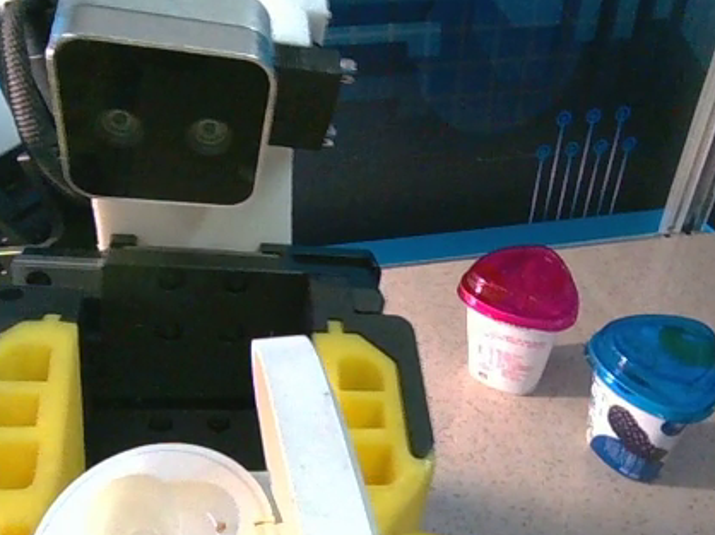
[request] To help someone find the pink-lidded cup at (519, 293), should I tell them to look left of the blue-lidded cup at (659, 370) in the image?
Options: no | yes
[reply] yes
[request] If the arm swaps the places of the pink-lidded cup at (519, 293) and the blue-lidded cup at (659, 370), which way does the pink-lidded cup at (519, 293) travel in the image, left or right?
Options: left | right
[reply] right
